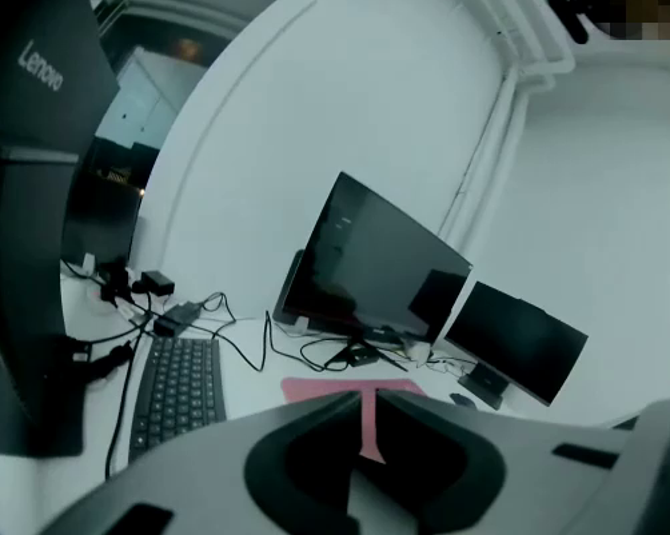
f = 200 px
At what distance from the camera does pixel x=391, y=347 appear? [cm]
Around 76.0 cm.
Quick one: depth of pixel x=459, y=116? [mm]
About 764 mm.
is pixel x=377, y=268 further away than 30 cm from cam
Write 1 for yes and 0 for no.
1
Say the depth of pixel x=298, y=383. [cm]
About 38.2 cm from the camera.
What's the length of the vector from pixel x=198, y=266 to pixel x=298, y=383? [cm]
Estimated: 45.3 cm.
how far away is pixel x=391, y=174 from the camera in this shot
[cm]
Approximately 73.1 cm.
